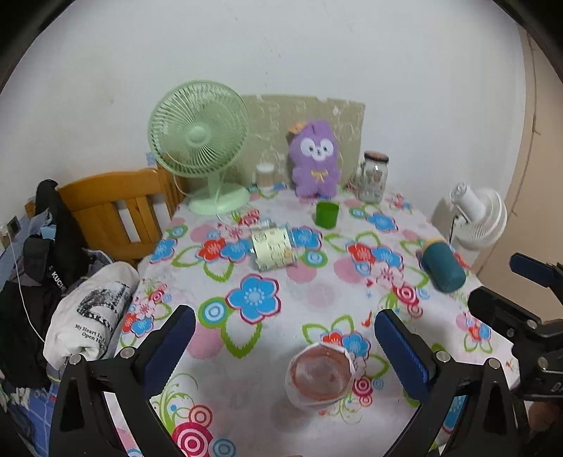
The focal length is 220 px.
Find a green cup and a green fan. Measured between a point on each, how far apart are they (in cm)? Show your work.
Green cup: pixel (327, 210), depth ≈ 48.5 cm
Green fan: pixel (198, 127), depth ≈ 34.6 cm
Gap in the image plane ≈ 30.0 cm
Depth gap = 48.5 - 34.6 = 13.9 cm
Distance = sqrt(gap in the image plane^2 + depth gap^2) = sqrt(30.0^2 + 13.9^2) = 33.1 cm
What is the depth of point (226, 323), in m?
0.29
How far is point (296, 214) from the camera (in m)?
0.52
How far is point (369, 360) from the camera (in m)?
0.24
